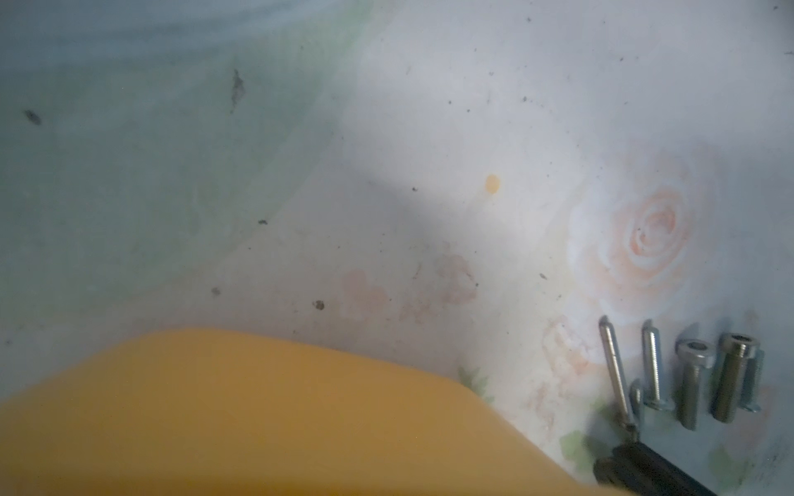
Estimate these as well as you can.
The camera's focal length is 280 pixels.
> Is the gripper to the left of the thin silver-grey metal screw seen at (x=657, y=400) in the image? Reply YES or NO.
YES.
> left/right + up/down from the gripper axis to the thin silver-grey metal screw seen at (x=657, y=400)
Right: 13.3cm; down: 2.9cm.
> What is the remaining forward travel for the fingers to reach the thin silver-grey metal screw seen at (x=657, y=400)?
3.2cm.
